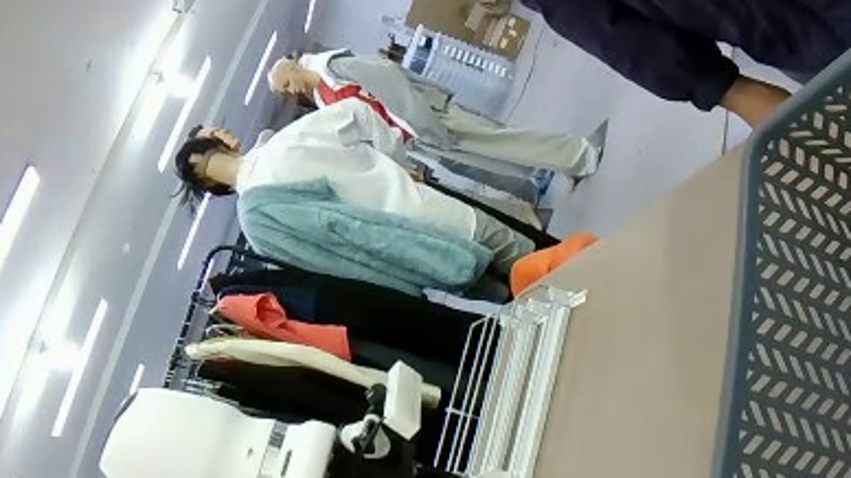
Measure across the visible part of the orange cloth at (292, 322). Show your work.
True size ≈ 33.9 cm
Endpoints: (218, 303), (348, 338)
Size in the image = √((348 - 218)² + (338 - 303)²) = 135 px
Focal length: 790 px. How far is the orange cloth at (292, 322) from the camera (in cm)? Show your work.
Depth = focal length · true size / size in the image = 790 · 33.9 / 135 = 198.4 cm
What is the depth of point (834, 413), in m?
0.420
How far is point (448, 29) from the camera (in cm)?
515.8
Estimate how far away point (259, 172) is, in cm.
220.4
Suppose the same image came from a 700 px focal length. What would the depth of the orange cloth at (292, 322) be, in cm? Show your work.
Depth = focal length · true size / size in the image = 700 · 33.9 / 135 = 175.8 cm
